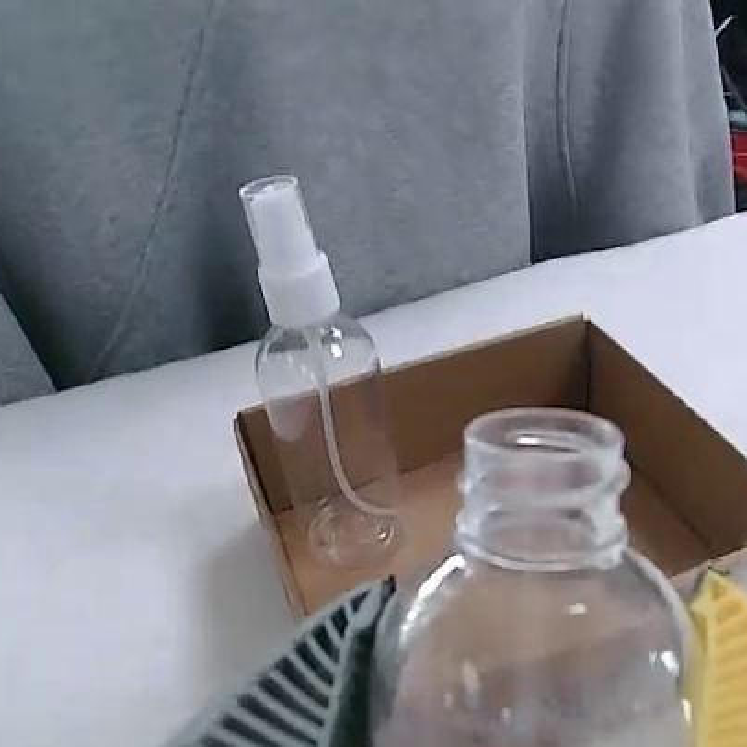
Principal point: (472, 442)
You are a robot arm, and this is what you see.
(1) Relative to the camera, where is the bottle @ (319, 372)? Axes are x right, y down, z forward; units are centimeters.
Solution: (-5.8, -2.6, 30.8)
